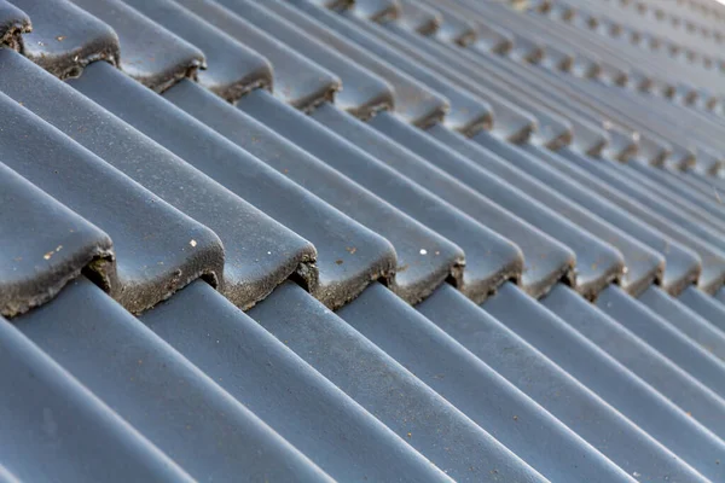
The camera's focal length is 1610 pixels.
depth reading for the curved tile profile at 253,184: 128.0 cm
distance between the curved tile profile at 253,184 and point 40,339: 32.5 cm
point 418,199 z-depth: 144.2 cm
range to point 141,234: 109.1 cm
